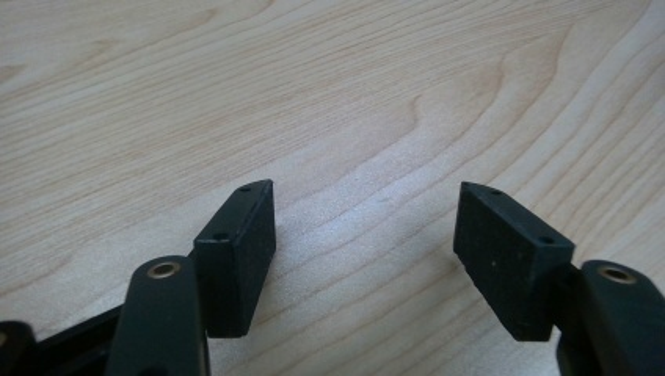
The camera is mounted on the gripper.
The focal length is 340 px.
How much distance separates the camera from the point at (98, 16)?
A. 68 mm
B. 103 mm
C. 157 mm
C
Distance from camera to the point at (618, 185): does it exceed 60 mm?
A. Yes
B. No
A
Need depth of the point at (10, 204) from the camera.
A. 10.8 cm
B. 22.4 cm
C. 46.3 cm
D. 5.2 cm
A
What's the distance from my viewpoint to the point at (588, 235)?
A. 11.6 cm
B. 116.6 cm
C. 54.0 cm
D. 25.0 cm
A
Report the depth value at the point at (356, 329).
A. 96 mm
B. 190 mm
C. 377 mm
A
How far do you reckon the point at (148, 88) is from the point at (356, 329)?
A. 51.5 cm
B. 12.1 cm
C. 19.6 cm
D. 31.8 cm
B
